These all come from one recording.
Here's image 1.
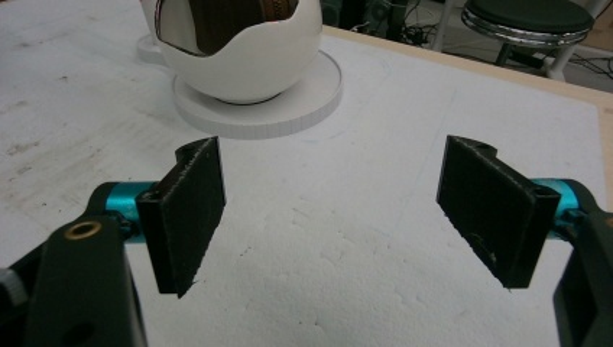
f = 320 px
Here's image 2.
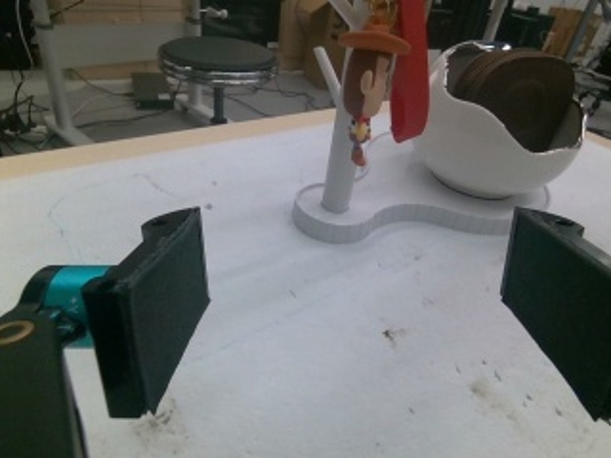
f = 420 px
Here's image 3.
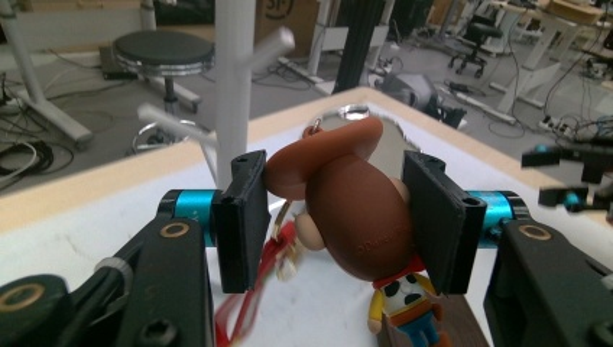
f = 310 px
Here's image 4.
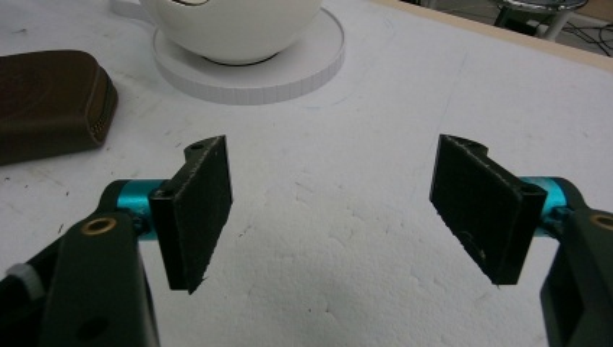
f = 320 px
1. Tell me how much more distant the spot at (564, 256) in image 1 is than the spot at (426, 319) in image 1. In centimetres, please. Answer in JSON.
{"estimate_cm": 2.7}
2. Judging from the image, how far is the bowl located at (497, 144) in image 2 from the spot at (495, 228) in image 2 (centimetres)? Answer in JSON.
{"estimate_cm": 6.7}
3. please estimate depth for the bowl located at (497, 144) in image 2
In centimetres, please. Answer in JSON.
{"estimate_cm": 28.5}
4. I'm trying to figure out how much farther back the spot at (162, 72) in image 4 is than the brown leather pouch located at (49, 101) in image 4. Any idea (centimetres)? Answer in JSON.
{"estimate_cm": 6.2}
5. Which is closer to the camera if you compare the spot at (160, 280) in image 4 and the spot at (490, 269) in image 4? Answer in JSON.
{"estimate": "spot at (490, 269) in image 4"}
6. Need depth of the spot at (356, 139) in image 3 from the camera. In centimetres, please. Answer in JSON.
{"estimate_cm": 10.2}
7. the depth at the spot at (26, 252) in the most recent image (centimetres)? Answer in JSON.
{"estimate_cm": 15.6}
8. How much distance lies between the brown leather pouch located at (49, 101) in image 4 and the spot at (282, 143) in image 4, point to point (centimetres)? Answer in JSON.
{"estimate_cm": 14.2}
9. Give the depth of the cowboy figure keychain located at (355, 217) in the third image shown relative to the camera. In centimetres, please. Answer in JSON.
{"estimate_cm": 9.2}
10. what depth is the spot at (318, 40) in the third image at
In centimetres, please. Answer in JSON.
{"estimate_cm": 216.8}
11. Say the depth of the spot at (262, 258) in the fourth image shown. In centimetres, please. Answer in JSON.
{"estimate_cm": 15.9}
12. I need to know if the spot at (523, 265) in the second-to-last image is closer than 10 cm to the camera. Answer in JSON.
{"estimate": true}
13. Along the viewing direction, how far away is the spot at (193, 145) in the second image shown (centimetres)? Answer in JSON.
{"estimate_cm": 37.8}
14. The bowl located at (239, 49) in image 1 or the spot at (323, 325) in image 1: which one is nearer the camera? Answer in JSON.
{"estimate": "spot at (323, 325) in image 1"}
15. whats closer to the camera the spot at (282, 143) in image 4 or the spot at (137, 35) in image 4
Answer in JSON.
{"estimate": "spot at (282, 143) in image 4"}
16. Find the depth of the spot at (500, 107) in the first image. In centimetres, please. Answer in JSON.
{"estimate_cm": 29.8}
